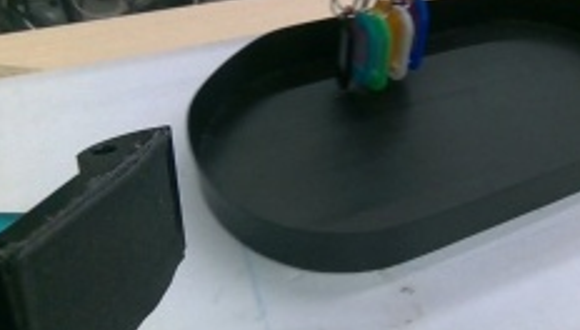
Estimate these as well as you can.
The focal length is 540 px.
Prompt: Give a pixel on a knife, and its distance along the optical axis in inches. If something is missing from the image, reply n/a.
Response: n/a

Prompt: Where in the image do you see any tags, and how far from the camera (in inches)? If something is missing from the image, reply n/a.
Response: (381, 41), 11.2 inches

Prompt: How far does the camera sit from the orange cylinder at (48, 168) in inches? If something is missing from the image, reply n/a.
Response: n/a

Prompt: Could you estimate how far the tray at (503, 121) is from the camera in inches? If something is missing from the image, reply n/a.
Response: 12.0 inches

